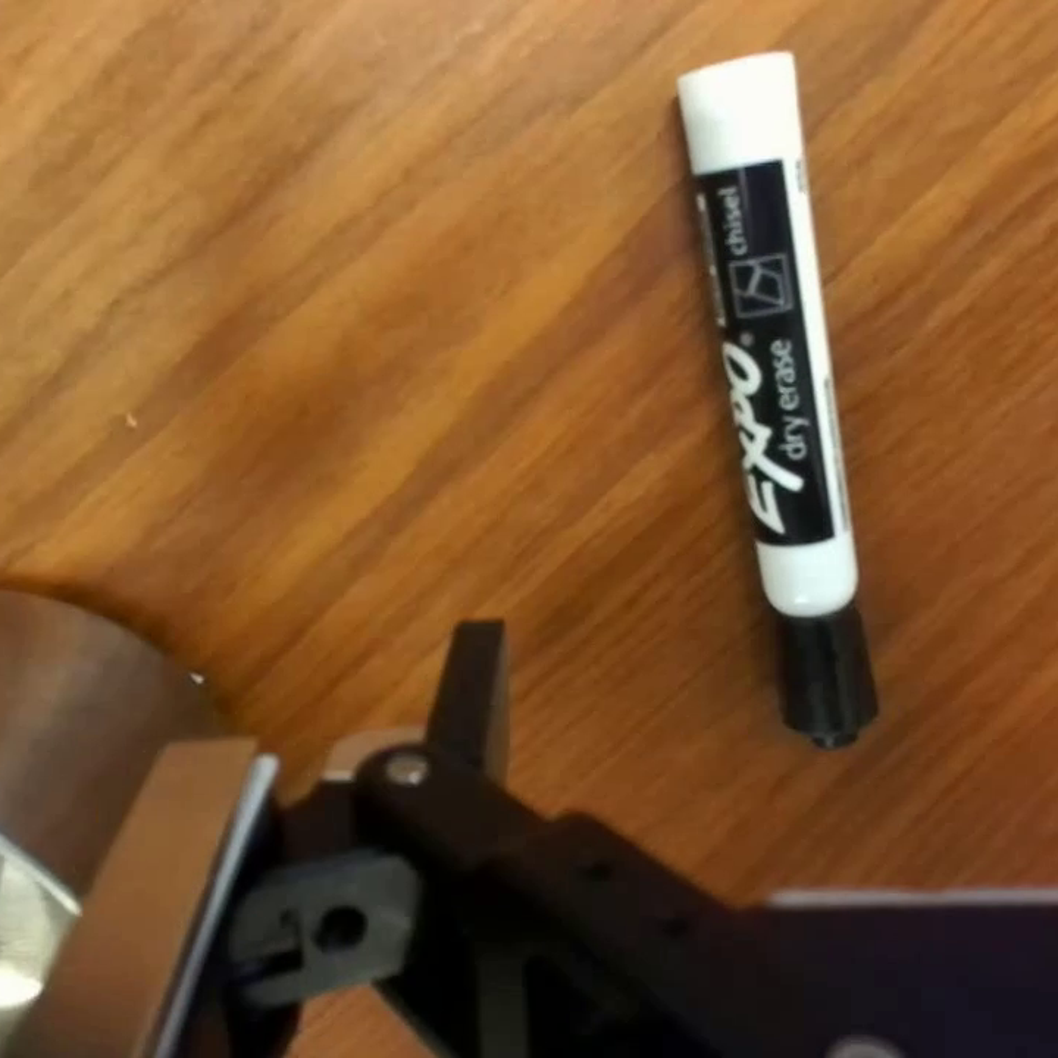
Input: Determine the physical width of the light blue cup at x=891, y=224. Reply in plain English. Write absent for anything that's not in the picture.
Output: absent
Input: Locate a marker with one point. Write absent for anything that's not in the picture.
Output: x=772, y=351
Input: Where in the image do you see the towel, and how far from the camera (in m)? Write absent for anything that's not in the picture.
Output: absent
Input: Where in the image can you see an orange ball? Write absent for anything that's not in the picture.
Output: absent
